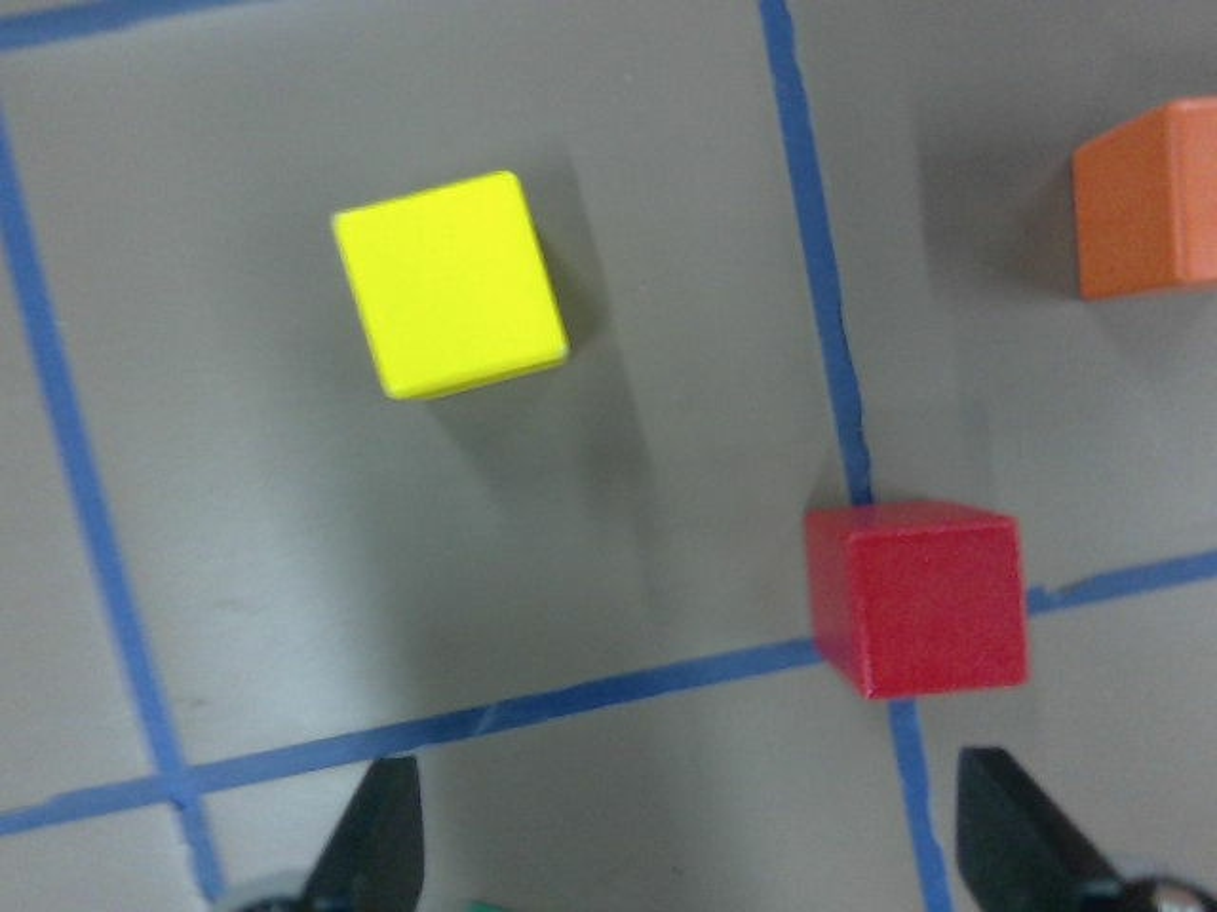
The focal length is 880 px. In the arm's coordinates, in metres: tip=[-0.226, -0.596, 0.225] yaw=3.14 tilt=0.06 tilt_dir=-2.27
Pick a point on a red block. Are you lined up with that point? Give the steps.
Red block: at (919, 603)
Going straight down, the gripper lands at: (635, 589)
Error right in the image ~ 0.079 m
Error up in the image ~ 0.007 m
Image right, in the arm's axes = (cos(yaw), sin(yaw)) = (cos(3.14), sin(3.14)) = (-1.000, 0.002)
Image up, in the arm's axes = (-sin(yaw), cos(yaw)) = (-0.002, -1.000)
Move = error right * image right + error up * image up = 0.079 * (-1.000, 0.002) + 0.007 * (-0.002, -1.000) = (-0.079, -0.007) m
Goal = tip + move = (-0.226, -0.596) + (-0.079, -0.007) = (-0.305, -0.603) m
Length of the move = sqrt((-0.079)**2 + (-0.007)**2) = 0.079 m
Lined up (within 0.02 m)? 0.079 >= 0.02, so no
